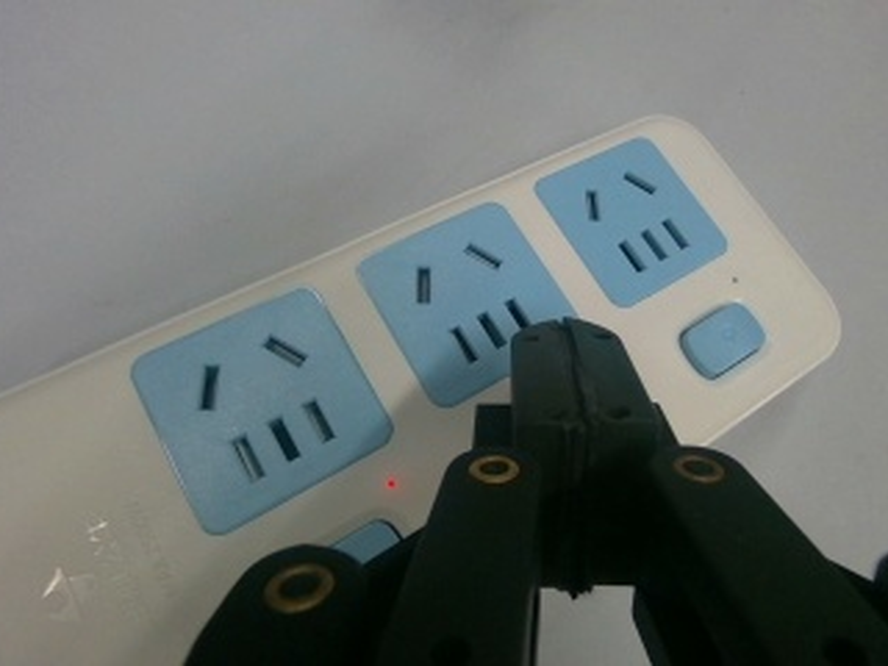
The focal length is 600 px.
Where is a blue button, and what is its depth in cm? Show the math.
Position in the image: (722, 339)
Edges: (705, 314), (739, 365)
Apparent size = √((739 − 705)² + (365 − 314)²) = 61 px
Physical size ≈ 1.3 cm
Depth = focal length × physical size ÷ apparent size = 600 × 1.3 ÷ 61 = 12.8 cm
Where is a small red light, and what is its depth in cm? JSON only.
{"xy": [392, 484], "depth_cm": 10.4}
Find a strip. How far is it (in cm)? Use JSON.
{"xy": [334, 403], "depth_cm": 10.7}
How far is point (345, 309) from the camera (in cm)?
11.4
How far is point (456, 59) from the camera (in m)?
0.181
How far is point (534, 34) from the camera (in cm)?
19.0
